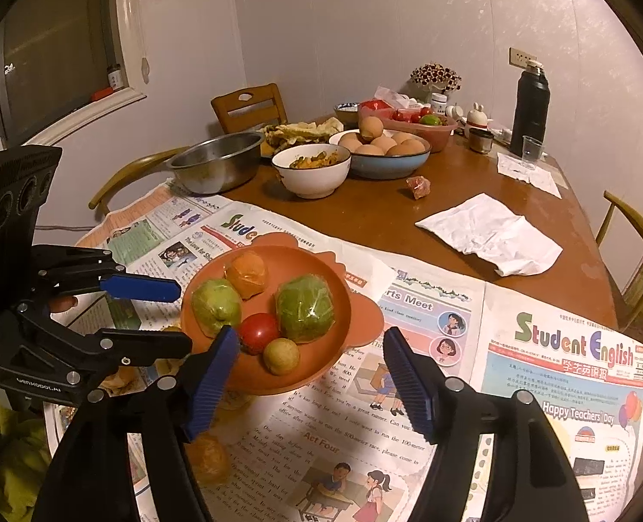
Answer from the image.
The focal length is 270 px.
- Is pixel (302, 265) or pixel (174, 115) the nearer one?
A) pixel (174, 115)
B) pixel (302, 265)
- B)
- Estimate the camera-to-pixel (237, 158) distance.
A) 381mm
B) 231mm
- A)
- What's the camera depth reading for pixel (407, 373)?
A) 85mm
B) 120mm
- A)
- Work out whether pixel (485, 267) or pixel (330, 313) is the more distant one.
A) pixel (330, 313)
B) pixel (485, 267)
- B)
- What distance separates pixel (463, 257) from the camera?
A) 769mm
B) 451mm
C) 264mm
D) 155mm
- C)
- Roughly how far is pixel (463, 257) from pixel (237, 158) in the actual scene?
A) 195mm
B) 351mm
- B)
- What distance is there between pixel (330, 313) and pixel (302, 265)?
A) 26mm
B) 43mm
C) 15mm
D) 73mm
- D)
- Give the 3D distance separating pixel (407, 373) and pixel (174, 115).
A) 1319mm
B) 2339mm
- A)
